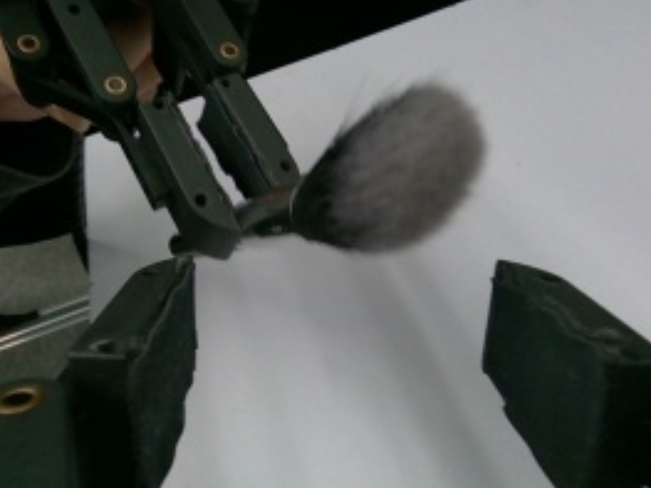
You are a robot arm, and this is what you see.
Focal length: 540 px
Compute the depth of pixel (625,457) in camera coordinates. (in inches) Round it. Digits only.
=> 3
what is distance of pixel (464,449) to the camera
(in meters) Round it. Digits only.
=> 0.23
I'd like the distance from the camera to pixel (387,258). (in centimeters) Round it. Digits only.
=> 32
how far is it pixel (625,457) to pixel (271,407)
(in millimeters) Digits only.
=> 209
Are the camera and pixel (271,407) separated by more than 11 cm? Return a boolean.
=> True
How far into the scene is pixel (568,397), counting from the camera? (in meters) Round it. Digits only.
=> 0.08
